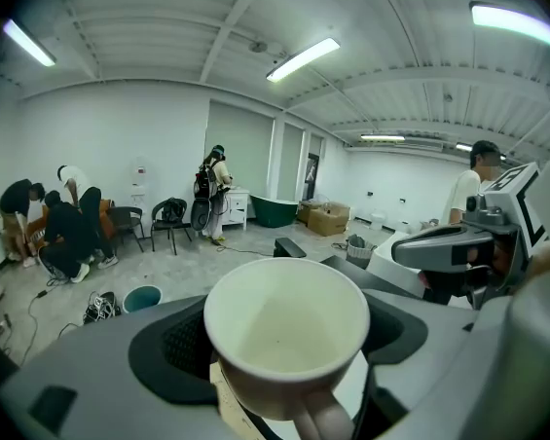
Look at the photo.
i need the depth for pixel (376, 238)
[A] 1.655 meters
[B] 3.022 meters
B
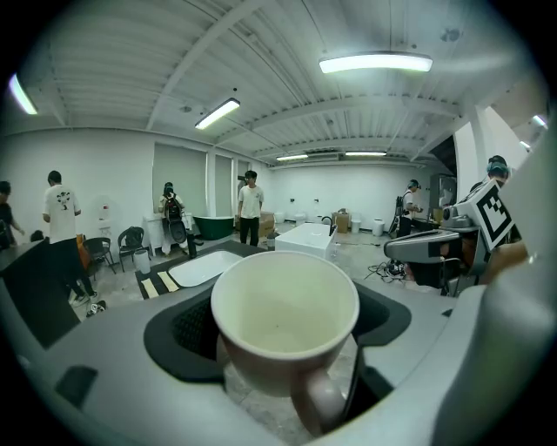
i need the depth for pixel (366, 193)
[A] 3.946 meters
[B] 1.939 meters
A
